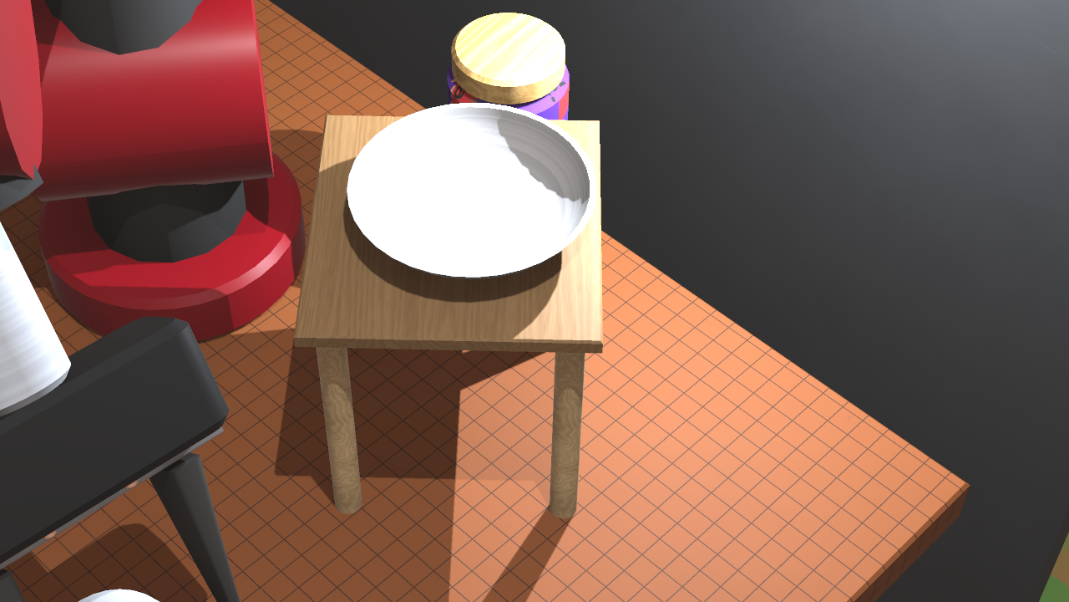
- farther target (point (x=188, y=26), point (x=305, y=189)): point (x=305, y=189)
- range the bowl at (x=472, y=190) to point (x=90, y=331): 9.9 inches
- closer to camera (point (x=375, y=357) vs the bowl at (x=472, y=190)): the bowl at (x=472, y=190)
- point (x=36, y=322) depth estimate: 23.5 inches
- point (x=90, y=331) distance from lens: 35.7 inches
